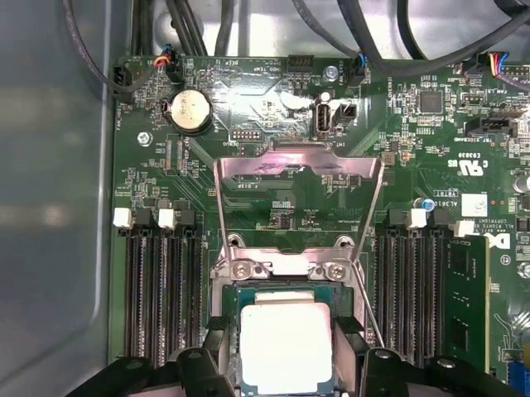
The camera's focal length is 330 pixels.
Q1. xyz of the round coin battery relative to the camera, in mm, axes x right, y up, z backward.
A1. (-38, 46, -163)

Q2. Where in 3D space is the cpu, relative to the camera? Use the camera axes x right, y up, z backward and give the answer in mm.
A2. (10, -66, -148)

